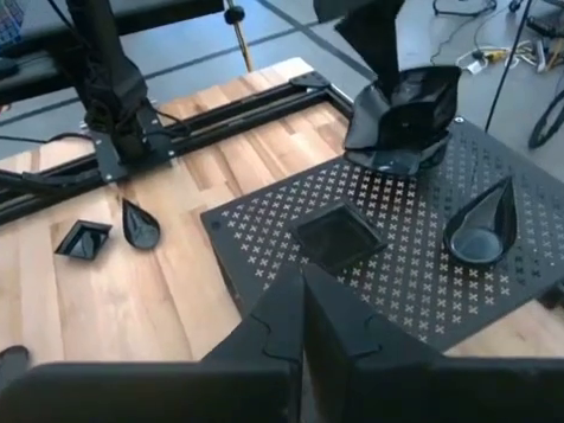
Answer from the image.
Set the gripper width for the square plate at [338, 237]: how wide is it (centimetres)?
Probably around 6.4 centimetres.
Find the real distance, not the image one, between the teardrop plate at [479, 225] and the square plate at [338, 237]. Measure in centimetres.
That's roughly 11.7 centimetres.
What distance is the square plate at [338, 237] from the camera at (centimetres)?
Looks like 33.5 centimetres.
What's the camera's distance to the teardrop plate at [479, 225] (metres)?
Approximately 0.321 metres.
